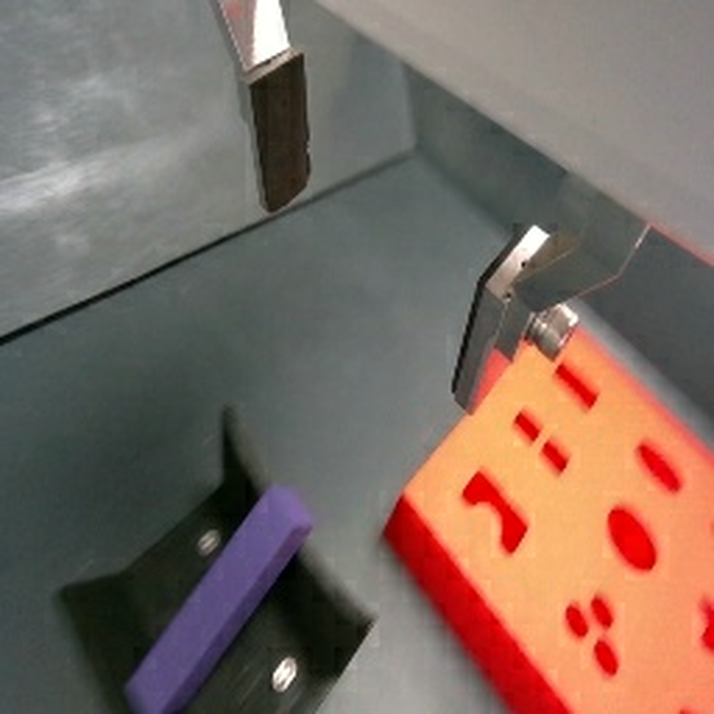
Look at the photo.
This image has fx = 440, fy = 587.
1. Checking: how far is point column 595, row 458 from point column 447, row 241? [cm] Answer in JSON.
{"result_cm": 25.6}
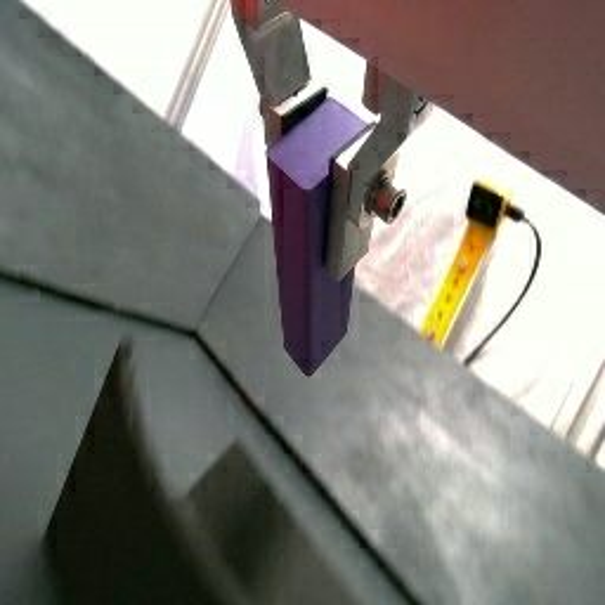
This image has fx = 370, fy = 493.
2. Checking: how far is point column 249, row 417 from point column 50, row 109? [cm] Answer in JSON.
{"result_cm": 29.6}
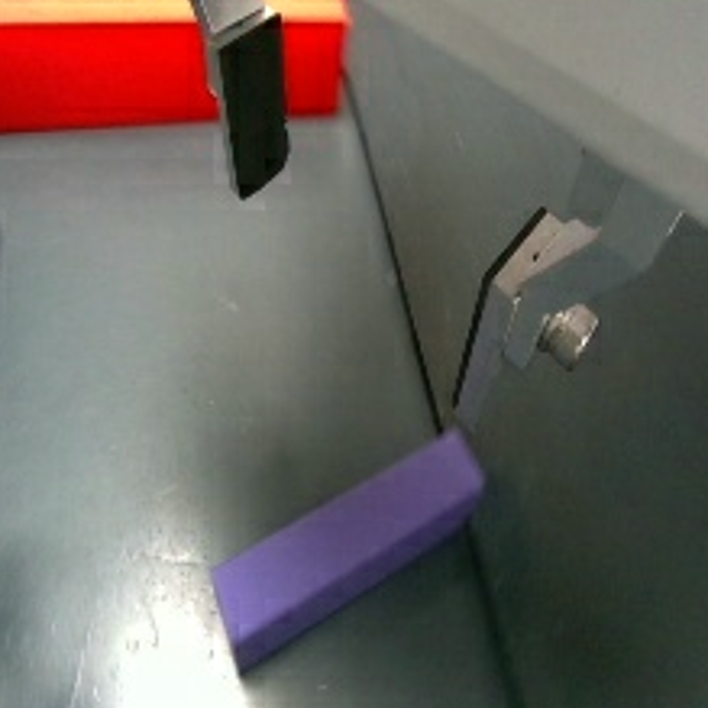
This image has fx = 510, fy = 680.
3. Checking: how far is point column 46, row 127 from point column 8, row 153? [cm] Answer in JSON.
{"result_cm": 2.5}
